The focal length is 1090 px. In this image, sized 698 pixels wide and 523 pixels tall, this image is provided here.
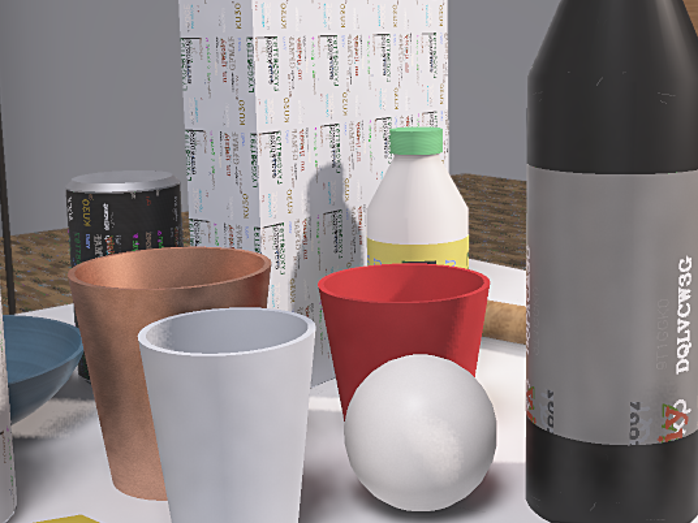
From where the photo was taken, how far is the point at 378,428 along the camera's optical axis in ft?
1.475

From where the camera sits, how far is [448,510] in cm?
47.6

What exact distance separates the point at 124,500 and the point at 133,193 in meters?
0.193

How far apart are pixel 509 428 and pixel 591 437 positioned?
0.427ft

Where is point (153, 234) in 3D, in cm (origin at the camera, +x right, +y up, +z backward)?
(-11.3, 1.6, -63.4)

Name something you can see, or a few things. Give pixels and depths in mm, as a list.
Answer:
- box (304, 47): 601 mm
- bottle (617, 217): 418 mm
- ball (421, 432): 444 mm

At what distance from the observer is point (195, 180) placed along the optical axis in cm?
61.5

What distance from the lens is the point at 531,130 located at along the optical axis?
441 mm

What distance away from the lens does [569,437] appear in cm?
44.6

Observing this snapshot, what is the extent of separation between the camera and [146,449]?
1.606 ft

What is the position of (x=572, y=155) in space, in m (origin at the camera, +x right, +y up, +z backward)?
(0.087, 0.042, -0.421)

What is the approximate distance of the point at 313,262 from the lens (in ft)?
2.062

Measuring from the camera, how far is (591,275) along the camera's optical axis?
426mm
